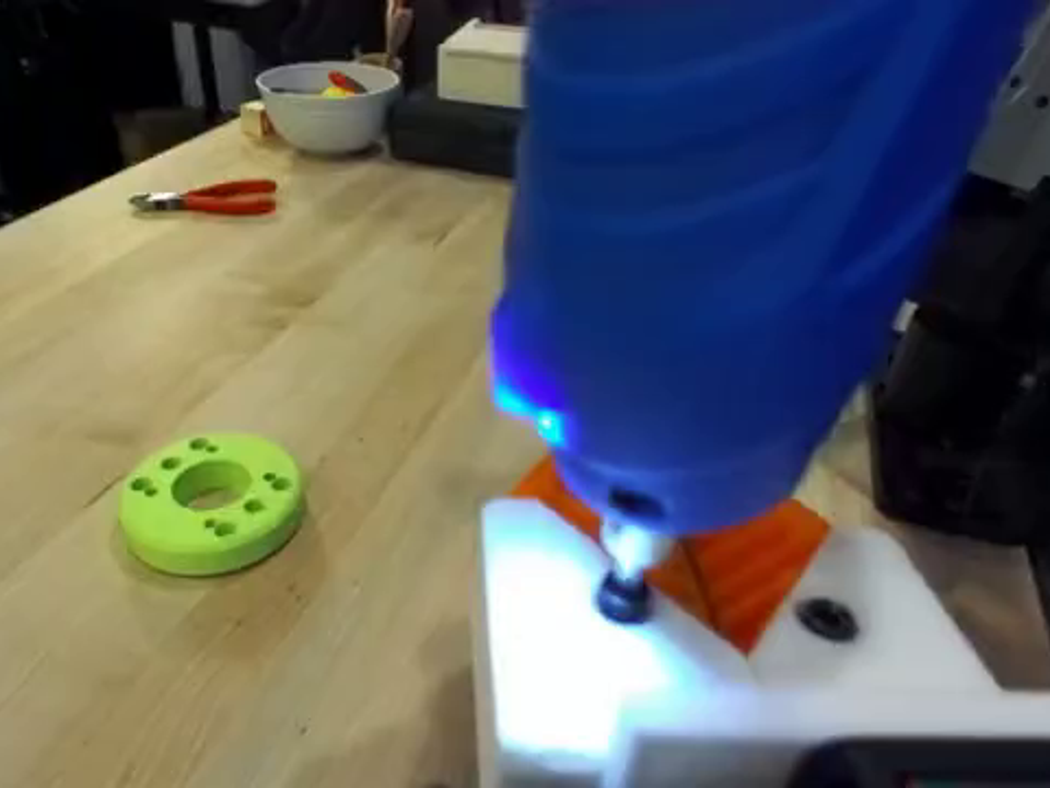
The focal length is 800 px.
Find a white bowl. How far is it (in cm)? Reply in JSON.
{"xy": [324, 103], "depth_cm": 79.9}
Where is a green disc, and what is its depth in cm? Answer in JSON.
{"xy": [208, 502], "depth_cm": 40.9}
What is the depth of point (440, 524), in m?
0.404
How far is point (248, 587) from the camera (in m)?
0.368
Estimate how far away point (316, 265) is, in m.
0.645
